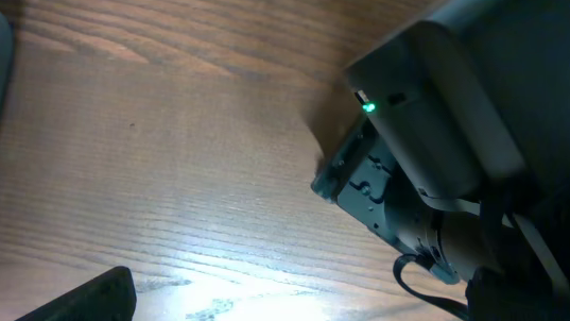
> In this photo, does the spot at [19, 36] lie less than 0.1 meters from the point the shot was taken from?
No
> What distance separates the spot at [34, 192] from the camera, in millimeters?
Somewhere near 297 millimeters.
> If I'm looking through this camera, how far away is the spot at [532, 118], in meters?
It's roughly 0.076 meters from the lens.
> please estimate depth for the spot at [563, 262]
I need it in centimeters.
It's roughly 8.3 centimeters from the lens.
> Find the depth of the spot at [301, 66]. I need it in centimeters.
Close to 31.2 centimeters.
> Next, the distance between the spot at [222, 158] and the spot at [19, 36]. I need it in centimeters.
About 19.6 centimeters apart.
